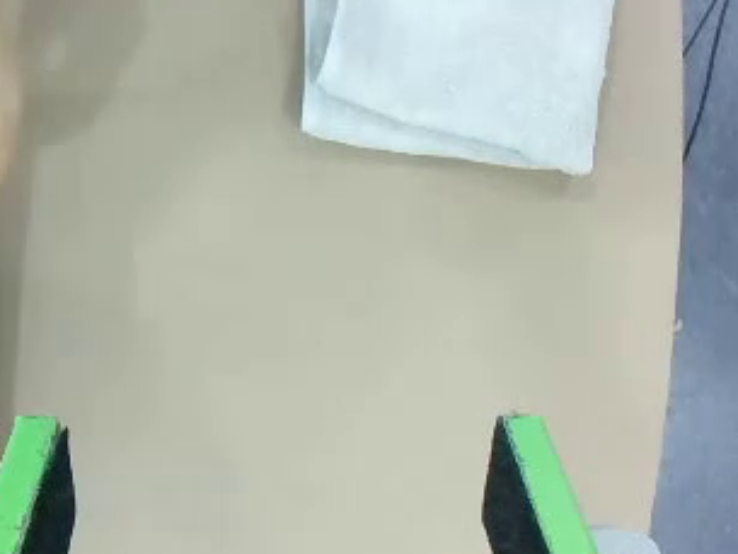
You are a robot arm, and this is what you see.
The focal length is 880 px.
Could you estimate how far the surface at (216, 49) is from the camera? Answer in inches.
Answer:
Looks like 20.6 inches.
Work out how far the surface at (197, 460) is from the camera's viewpoint. Answer in inches.
Answer:
It's 21.4 inches away.
depth from camera for the surface at (625, 42)
Answer in inches.
Answer:
Looks like 21.1 inches.
Find the distance between the surface at (625, 42) and the surface at (356, 110). Answer in inches.
Answer:
That's roughly 7.1 inches.
Depth estimate for the surface at (695, 6), please. Answer in inches.
Answer:
It's roughly 56.2 inches from the lens.
Depth to the surface at (107, 494), please. Answer in inches.
Answer:
Estimated at 21.4 inches.
What distance separates the surface at (489, 156) from the camera? Answer in inches.
Answer:
About 20.9 inches.
